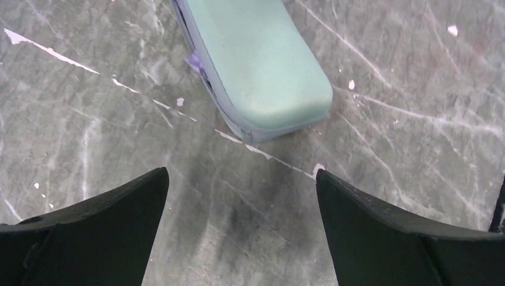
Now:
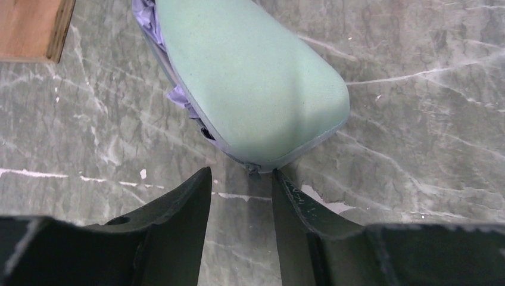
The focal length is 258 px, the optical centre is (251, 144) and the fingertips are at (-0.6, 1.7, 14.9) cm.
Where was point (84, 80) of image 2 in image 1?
out of view
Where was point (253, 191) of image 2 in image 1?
[275, 153]
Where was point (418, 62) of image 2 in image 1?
[432, 110]
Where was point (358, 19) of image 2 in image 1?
[403, 59]
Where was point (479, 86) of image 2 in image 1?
[463, 143]
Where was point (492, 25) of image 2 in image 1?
[486, 106]
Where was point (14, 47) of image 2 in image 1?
out of view
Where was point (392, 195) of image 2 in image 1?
[381, 195]
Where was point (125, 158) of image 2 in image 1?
[166, 81]
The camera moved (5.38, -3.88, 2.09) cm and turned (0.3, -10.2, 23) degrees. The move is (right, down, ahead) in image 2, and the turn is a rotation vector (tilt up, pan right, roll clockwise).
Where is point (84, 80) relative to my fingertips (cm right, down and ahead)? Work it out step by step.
In image 1: out of view, so can't triangulate
Depth: about 23.1 cm
Right of the camera: about -15.2 cm
Down from the camera: about -5.8 cm
Offset = (right, down, depth) - fingertips = (-15.2, -5.8, 23.1) - (-0.6, 1.7, 14.9) = (-14.6, -7.5, 8.2) cm
Between the fingers? no
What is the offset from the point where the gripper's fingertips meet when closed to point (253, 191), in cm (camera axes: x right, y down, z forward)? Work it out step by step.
In image 1: (275, 153)
Lens distortion: small
Without the rotation = (275, 153) rotated by (-0.3, 10.2, -23) degrees = (323, 135)
Shift in x = 323 - 253 = 70 px
Pixels from centre = 323 - 251 = 72 px
Depth = (focal length * move right - pixels from centre * move ahead) / shift = (258 * 5.38 - 72 * 2.09) / 70 = (1388.04 - 150.48) / 70 = 1237.56 / 70 = 17.7 cm
Right of the camera = (x - centre x) * depth / focal length = (253 - 251) * 17.7 / 258 = 0.1 cm
Down from the camera = (y - centre y) * depth / focal length = (191 - 144) * 17.7 / 258 = 3.2 cm
Offset = (right, down, depth) - fingertips = (0.1, 3.2, 17.7) - (-0.6, 1.7, 14.9) = (0.7, 1.5, 2.8) cm
Between the fingers? no
